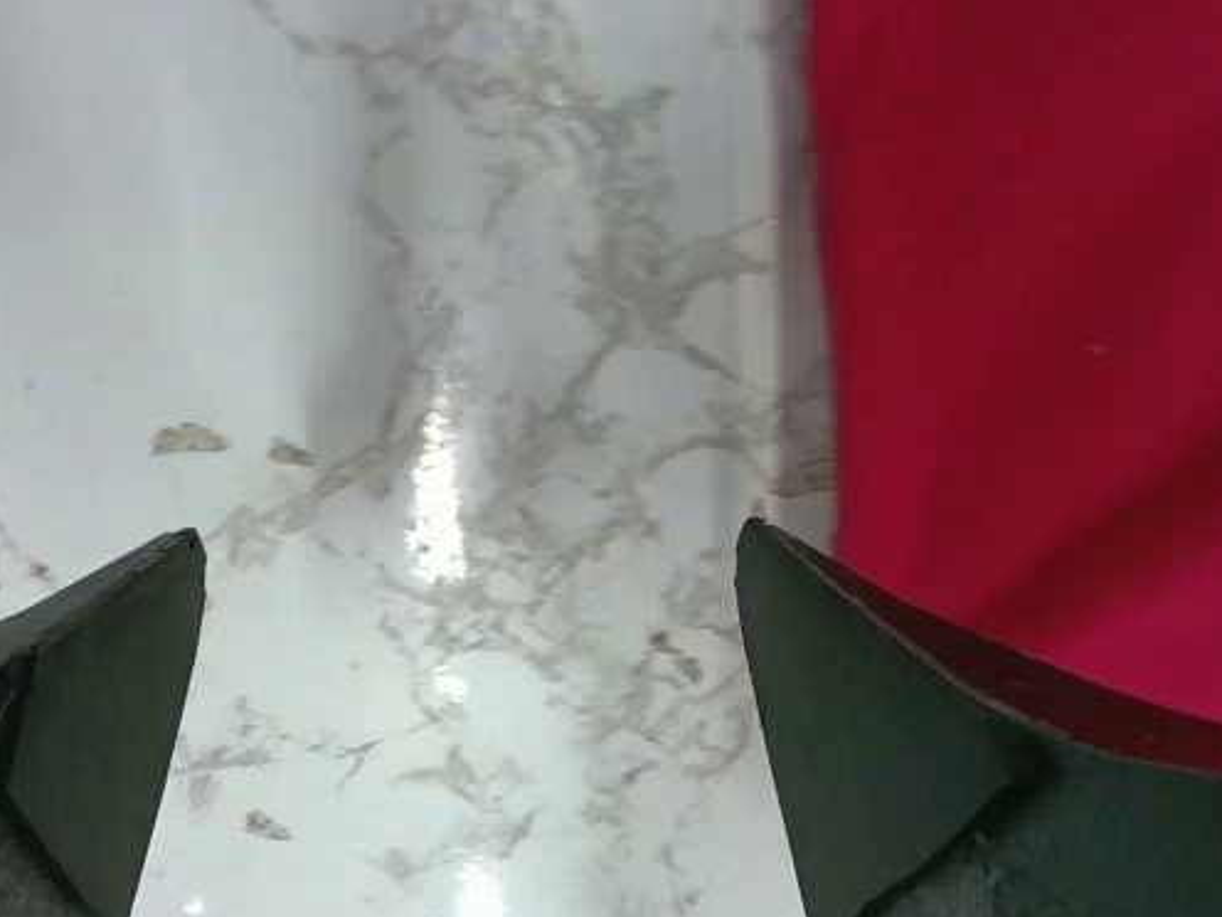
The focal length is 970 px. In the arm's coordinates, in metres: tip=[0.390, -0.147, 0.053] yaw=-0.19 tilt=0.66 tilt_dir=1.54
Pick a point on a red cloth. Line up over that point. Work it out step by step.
Red cloth: pixel (1031, 89)
Spot straight below the gripper: (495, 482)
Offset right in the picture ≈ 0.088 m
Offset up in the picture ≈ 0.069 m
Picture right, in the arm's axes = (cos(yaw), sin(yaw)) = (cos(-0.19), sin(-0.19)) = (0.982, -0.189)
Picture up, in the arm's axes = (-sin(yaw), cos(yaw)) = (0.189, 0.982)
Move = offset right · picture right + offset up · picture up = 0.088 · (0.982, -0.189) + 0.069 · (0.189, 0.982) = (0.099, 0.051) m
Goal = tip + move = (0.390, -0.147) + (0.099, 0.051) = (0.489, -0.096) m
Distance to move = √(0.099² + 0.051²) = 0.111 m
Lined up before moving (within 0.02 m)? 0.111 ≥ 0.02, so no
